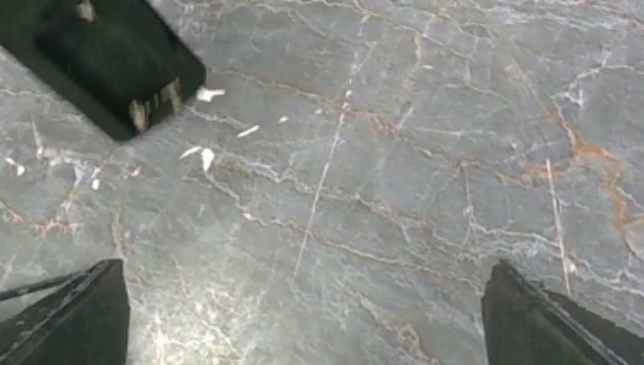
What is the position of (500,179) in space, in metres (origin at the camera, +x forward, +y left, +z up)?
(0.246, -0.059, 0.001)

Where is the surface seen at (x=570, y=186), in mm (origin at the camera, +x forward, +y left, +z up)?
(242, -81, -1)

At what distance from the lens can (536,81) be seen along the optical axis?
25.4 centimetres

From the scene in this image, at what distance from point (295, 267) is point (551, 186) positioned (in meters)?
0.088

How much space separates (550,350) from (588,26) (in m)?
0.178

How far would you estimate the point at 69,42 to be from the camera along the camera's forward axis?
0.199m

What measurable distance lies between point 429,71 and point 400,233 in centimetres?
5.9

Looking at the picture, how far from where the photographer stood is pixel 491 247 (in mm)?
240

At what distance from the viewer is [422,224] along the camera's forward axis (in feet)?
0.806

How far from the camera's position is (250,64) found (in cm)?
27.2

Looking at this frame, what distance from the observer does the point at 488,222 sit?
243 mm

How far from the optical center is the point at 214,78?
0.273 meters

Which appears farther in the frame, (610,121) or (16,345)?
(610,121)

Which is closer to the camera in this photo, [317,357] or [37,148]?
[317,357]

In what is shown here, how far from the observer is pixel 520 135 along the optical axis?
0.817 feet

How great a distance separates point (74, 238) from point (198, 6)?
0.098m

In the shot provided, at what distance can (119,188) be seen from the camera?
10.50 inches

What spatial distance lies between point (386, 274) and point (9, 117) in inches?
6.12

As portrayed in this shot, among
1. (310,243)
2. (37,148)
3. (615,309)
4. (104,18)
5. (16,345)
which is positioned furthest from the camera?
(37,148)

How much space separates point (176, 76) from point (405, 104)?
0.263 feet

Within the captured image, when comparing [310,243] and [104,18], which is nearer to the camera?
[104,18]

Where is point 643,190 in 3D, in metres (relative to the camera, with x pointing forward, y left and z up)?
(0.238, -0.102, -0.002)

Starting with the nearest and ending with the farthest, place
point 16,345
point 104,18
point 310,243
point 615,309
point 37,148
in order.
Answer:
1. point 16,345
2. point 104,18
3. point 615,309
4. point 310,243
5. point 37,148
